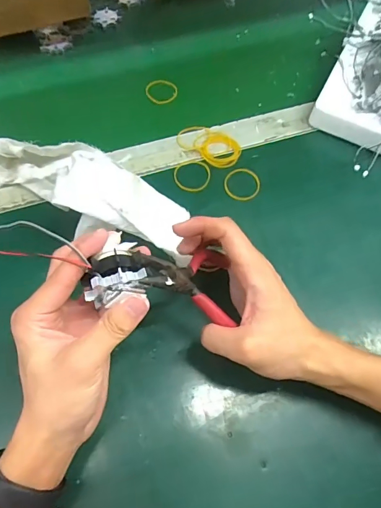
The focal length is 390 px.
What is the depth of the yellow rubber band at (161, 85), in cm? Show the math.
Opposite edges: (145, 92), (178, 92)
Real span ≈ 4.1 cm
Span in the image = 178 − 145 = 33 px
Distance = focal length × real span ÷ span in the image = 390 × 4.1 ÷ 33 = 48.5 cm
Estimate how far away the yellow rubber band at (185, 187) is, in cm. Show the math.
Opposite edges: (172, 176), (211, 176)
Real span ≈ 4.0 cm
Span in the image = 211 − 172 = 39 px
Distance = focal length × real span ÷ span in the image = 390 × 4.0 ÷ 39 = 40.0 cm
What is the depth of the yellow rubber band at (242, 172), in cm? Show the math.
Opposite edges: (223, 184), (261, 184)
Real span ≈ 3.9 cm
Span in the image = 261 − 223 = 38 px
Distance = focal length × real span ÷ span in the image = 390 × 3.9 ÷ 38 = 40.0 cm
